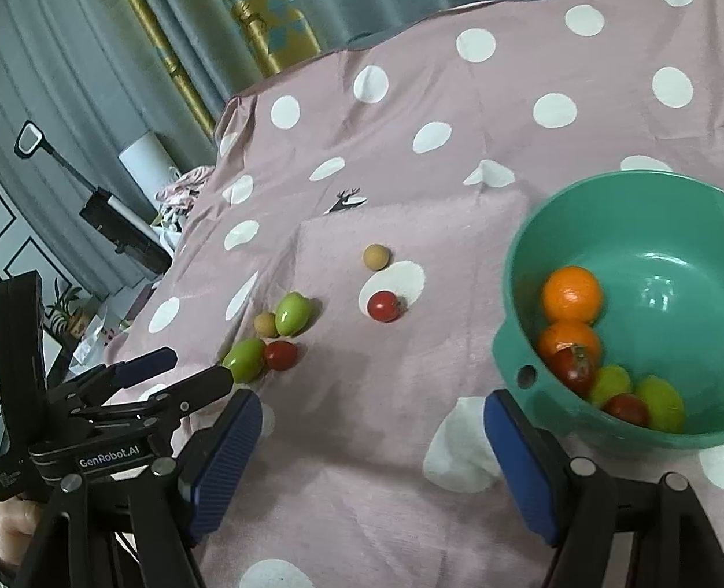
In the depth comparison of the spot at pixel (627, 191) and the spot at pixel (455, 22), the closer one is the spot at pixel (627, 191).
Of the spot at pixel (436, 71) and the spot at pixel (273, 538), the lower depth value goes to the spot at pixel (273, 538).
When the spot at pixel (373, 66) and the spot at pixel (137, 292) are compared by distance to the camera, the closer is the spot at pixel (373, 66).
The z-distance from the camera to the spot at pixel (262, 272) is 40 centimeters.
